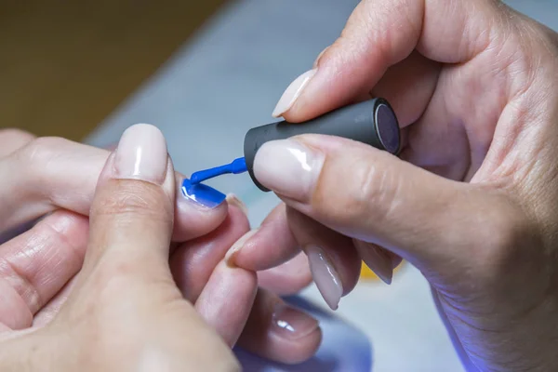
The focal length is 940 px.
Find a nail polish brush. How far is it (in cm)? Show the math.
Pixel: (331, 124)
Opposite edges: (192, 174), (394, 116)
Apparent size = sqrt((394 - 192)**2 + (174 - 116)**2) = 210 px
Actual size ~ 5.4 cm
Distance = focal length * actual size / apparent size = 940 * 5.4 / 210 = 24.2 cm
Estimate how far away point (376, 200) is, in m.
0.22
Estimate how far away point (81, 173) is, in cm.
28.4
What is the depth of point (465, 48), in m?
0.27
